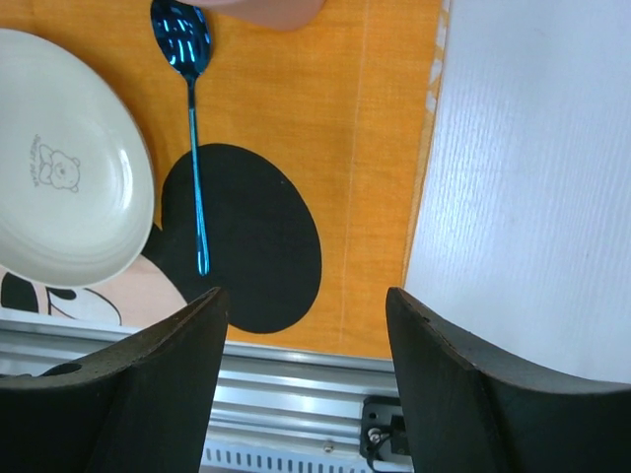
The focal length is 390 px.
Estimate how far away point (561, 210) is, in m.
0.276
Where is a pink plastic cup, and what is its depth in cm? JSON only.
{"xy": [283, 15], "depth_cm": 20.5}
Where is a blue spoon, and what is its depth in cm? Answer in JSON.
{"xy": [180, 29], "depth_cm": 25.0}
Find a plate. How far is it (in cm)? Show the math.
Location: (77, 176)
Edges: (76, 58), (76, 286)
Size in pixels = 286 − 58 = 228 px
Actual size ≈ 18.3 cm
Depth = focal length × actual size ÷ size in pixels = 390 × 18.3 ÷ 228 = 31.3 cm
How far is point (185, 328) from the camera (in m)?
0.098
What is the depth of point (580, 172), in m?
0.265
